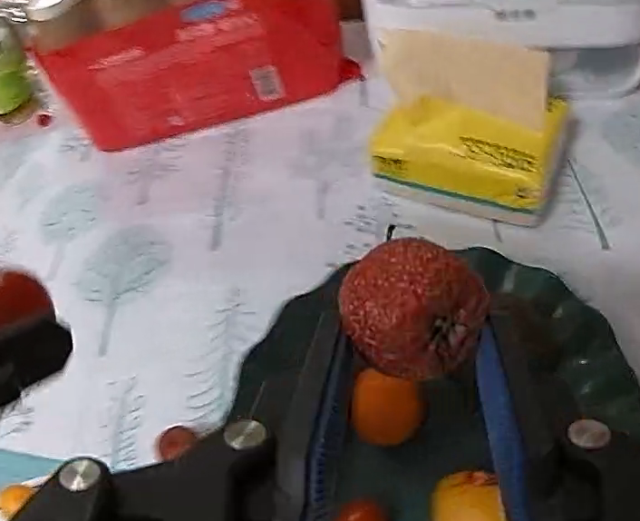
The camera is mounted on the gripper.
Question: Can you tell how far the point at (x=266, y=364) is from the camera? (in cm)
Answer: 35

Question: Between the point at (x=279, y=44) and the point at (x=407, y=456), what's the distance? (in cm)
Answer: 35

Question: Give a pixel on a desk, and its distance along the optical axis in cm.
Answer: (x=195, y=222), 47 cm

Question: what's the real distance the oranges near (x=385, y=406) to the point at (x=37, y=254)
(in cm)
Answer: 38

